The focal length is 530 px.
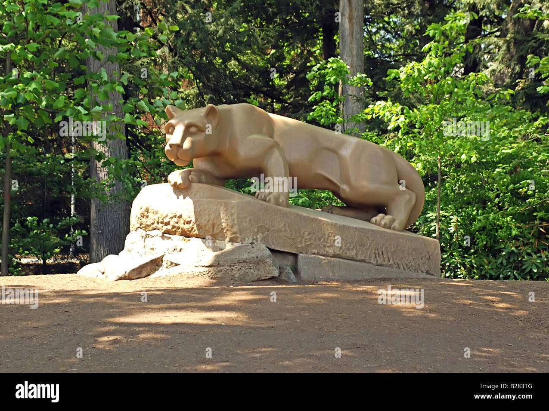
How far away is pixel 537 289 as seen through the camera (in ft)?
20.8

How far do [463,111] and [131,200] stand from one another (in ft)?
19.3

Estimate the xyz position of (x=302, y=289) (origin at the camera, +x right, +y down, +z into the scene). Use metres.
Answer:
(0.30, 0.90, 5.61)

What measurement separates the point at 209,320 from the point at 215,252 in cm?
224

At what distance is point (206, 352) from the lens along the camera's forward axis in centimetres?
335

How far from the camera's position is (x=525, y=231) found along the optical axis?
8607mm

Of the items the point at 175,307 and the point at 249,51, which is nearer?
the point at 175,307

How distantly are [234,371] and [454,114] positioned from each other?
6.85 m

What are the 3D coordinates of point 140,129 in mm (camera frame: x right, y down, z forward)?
(-3552, -2016, 13933)

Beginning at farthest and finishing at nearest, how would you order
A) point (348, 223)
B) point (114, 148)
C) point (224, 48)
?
point (224, 48) → point (114, 148) → point (348, 223)

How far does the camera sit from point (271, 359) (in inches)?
129

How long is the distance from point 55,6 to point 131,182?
4362mm

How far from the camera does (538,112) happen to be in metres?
11.4

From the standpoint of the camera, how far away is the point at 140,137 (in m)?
13.5

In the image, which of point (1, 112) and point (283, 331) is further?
point (1, 112)

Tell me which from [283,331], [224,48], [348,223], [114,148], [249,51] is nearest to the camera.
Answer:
[283,331]

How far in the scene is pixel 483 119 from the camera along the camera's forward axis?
8.30 metres

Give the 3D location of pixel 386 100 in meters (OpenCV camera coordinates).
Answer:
(2.97, -2.80, 14.02)

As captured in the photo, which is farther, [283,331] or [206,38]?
[206,38]

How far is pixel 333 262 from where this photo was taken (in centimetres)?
669

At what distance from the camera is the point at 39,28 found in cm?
680

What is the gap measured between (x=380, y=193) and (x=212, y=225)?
97.3 inches

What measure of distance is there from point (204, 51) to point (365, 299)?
949cm
